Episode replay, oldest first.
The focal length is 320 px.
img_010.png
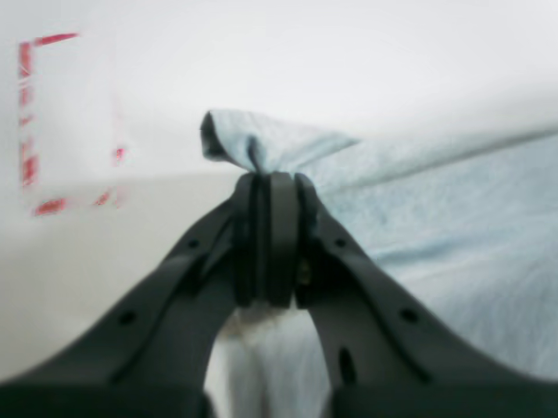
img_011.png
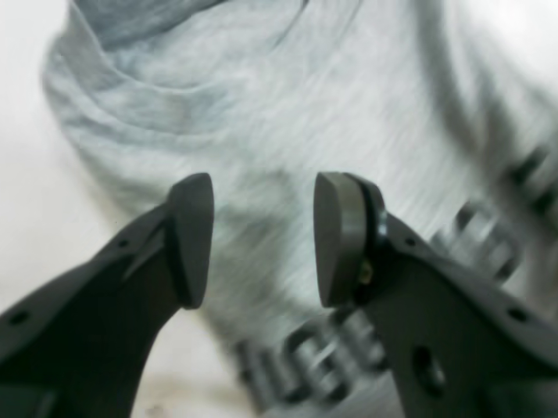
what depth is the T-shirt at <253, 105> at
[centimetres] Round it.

18 cm

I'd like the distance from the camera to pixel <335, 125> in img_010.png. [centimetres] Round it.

22 cm

